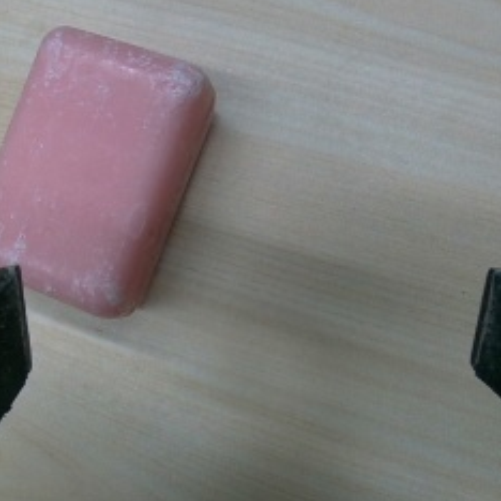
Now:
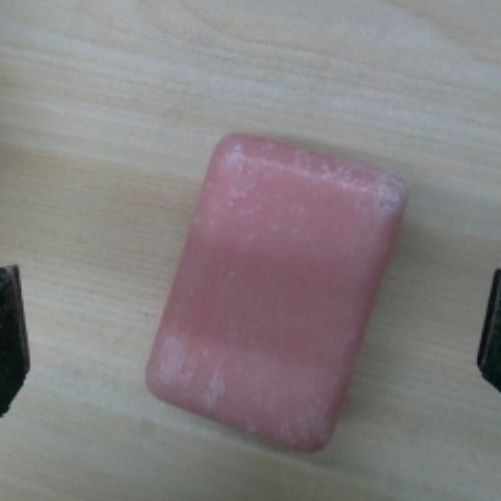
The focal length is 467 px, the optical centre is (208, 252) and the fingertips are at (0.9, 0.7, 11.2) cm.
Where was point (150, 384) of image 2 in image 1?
out of view
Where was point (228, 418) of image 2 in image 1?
[27, 278]
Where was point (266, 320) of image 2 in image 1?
[67, 186]
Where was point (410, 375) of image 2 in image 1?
[224, 269]
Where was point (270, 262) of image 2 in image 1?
[75, 136]
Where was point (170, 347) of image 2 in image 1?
out of view
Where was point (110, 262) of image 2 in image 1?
out of view
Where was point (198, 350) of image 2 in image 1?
[6, 213]
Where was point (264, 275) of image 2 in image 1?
[69, 147]
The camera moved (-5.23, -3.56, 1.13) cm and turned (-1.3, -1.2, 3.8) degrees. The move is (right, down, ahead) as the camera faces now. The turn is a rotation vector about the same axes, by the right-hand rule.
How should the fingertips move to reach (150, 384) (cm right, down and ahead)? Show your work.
Match in image 1: out of view, so can't triangulate
Depth by eye ≈ 12.5 cm
Right of the camera = (x - centre x) * depth / focal length = (150 - 208) * 12.5 / 467 = -1.6 cm
Down from the camera = (y - centre y) * depth / focal length = (384 - 252) * 12.5 / 467 = 3.5 cm
Offset = (right, down, depth) - fingertips = (-1.6, 3.5, 12.5) - (0.9, 0.7, 11.2) = (-2.5, 2.8, 1.3) cm
Between the fingers? no
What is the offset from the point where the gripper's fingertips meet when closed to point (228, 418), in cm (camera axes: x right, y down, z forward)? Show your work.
Match in image 1: (27, 278)
Lens distortion: small
Without the rotation = (27, 278) rotated by (1.3, 1.2, -3.8) degrees = (40, 279)
Disparity in x = 40 - 228 = -188 px
Pixels from centre = 40 - 208 = -168 px
Depth = (focal length * move right - pixels from centre * move ahead) / disparity = (467 * (-5.23) - (-168) * 1.13) / (-188) = (-2442.41 - (-189.84)) / (-188) = -2252.57 / (-188) = 12.0 cm
Right of the camera = (x - centre x) * depth / focal length = (228 - 208) * 12.0 / 467 = 0.5 cm
Down from the camera = (y - centre y) * depth / focal length = (418 - 252) * 12.0 / 467 = 4.3 cm
Offset = (right, down, depth) - fingertips = (0.5, 4.3, 12.0) - (0.9, 0.7, 11.2) = (-0.4, 3.6, 0.8) cm
Between the fingers? no
